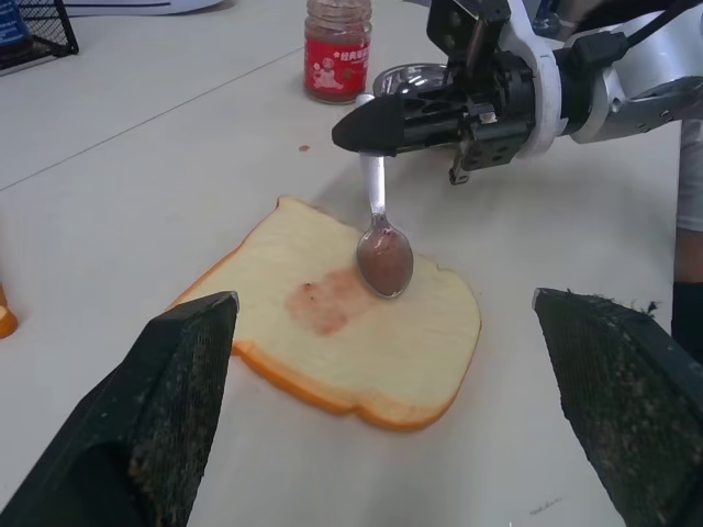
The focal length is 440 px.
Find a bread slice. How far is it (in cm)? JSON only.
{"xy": [347, 350], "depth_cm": 20.6}
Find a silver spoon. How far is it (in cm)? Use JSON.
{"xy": [385, 253], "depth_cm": 22.5}
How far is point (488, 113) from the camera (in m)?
0.235
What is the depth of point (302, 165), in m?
0.328
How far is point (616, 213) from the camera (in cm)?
32.6
